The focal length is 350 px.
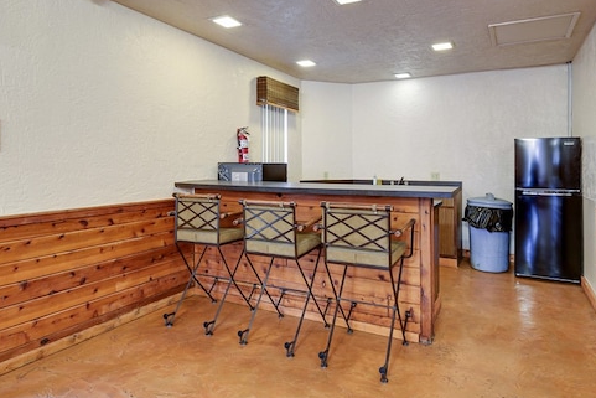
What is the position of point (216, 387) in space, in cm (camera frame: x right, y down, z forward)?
(-45, 106, 208)

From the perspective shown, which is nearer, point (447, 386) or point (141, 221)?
point (447, 386)

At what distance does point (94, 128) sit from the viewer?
2.76m

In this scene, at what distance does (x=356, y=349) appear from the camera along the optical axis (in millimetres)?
2397

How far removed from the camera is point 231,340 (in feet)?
8.58

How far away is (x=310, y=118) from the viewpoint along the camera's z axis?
5106 mm

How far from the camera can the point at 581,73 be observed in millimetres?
3164

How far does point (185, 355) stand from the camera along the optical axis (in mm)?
2451

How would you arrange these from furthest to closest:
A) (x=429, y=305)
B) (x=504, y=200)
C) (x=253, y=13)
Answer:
1. (x=504, y=200)
2. (x=253, y=13)
3. (x=429, y=305)

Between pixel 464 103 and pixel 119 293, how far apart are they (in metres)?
4.42

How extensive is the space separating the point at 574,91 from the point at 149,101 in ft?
14.7

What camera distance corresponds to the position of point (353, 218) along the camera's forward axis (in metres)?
2.14

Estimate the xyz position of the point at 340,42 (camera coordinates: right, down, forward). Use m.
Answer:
(0.44, -1.60, 3.43)

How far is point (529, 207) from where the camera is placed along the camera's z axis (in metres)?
3.49

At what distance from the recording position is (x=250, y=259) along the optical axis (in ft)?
10.5

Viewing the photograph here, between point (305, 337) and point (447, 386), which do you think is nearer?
point (447, 386)

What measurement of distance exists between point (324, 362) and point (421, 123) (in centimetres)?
366

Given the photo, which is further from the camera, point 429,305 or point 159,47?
point 159,47

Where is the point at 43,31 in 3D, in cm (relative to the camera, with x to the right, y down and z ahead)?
(-168, -113, 246)

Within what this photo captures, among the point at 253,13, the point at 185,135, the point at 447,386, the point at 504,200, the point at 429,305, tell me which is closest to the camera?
the point at 447,386

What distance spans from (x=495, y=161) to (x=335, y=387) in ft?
11.9

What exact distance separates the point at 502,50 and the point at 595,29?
861 millimetres

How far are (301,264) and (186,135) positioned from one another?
1.68 meters
